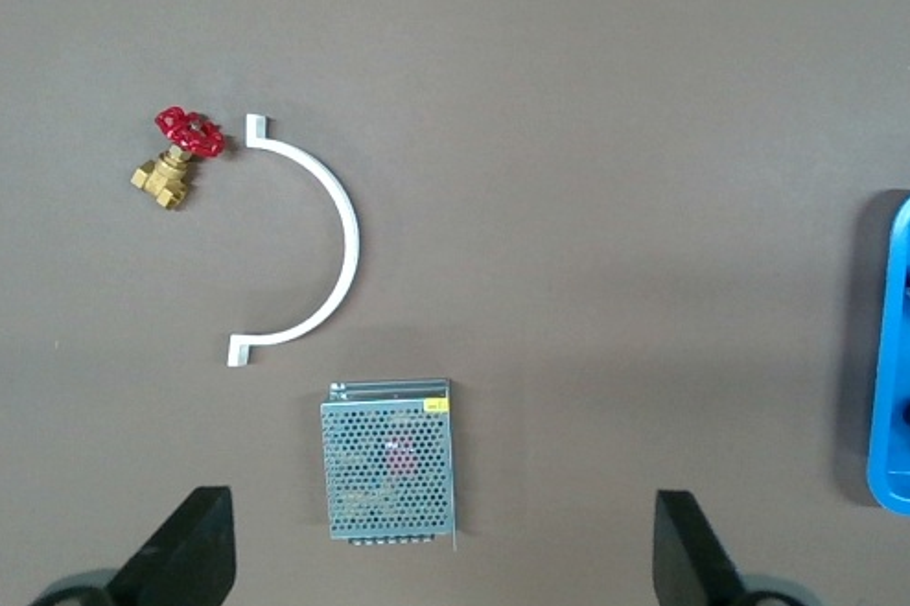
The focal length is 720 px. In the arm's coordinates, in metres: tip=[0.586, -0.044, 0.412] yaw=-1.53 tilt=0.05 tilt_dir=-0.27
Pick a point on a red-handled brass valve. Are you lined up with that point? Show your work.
Red-handled brass valve: pixel (194, 135)
Where the gripper would land: (468, 316)
Error right in the picture ≈ -0.202 m
Error up in the picture ≈ 0.144 m
Picture right, in the arm's axes = (cos(yaw), sin(yaw)) = (cos(-1.53), sin(-1.53)) = (0.041, -0.999)
Picture up, in the arm's axes = (-sin(yaw), cos(yaw)) = (0.999, 0.041)
Move = error right * picture right + error up * picture up = -0.202 * (0.041, -0.999) + 0.144 * (0.999, 0.041) = (0.136, 0.208) m
New position = tip + move = (0.586, -0.044) + (0.136, 0.208) = (0.722, 0.164) m
Distance to move = sqrt(0.136^2 + 0.208^2) = 0.249 m
Lined up (within 0.02 m)? 0.249 >= 0.02, so no
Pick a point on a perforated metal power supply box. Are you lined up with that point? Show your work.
Perforated metal power supply box: pixel (385, 430)
Where the gripper would land: (468, 316)
Error right in the picture ≈ -0.065 m
Error up in the picture ≈ -0.082 m
Picture right, in the arm's axes = (cos(yaw), sin(yaw)) = (cos(-1.53), sin(-1.53)) = (0.041, -0.999)
Picture up, in the arm's axes = (-sin(yaw), cos(yaw)) = (0.999, 0.041)
Move = error right * picture right + error up * picture up = -0.065 * (0.041, -0.999) + (-0.082) * (0.999, 0.041) = (-0.085, 0.062) m
New position = tip + move = (0.586, -0.044) + (-0.085, 0.062) = (0.501, 0.018) m
Distance to move = sqrt((-0.085)^2 + 0.062^2) = 0.105 m
Lined up (within 0.02 m)? 0.105 >= 0.02, so no
